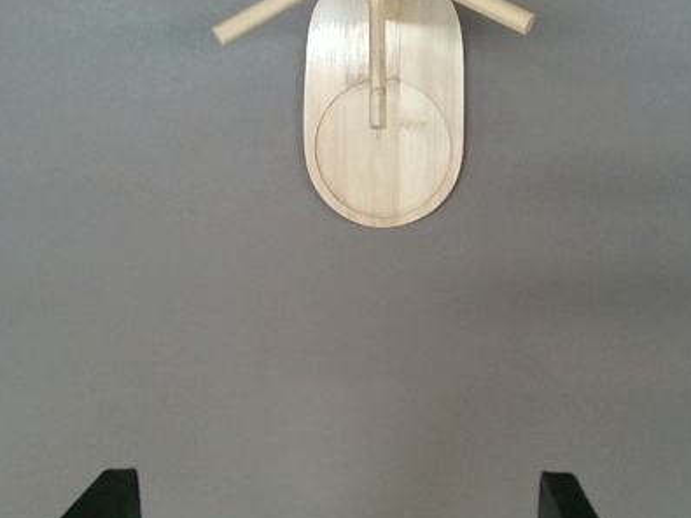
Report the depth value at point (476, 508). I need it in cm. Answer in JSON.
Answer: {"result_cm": 66.7}
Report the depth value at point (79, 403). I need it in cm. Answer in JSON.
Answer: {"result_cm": 67.8}
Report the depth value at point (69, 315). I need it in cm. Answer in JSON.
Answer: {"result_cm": 65.8}
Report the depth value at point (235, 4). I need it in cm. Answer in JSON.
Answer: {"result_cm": 57.8}
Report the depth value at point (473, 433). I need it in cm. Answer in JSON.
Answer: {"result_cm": 65.0}
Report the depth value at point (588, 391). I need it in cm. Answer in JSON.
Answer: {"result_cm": 63.0}
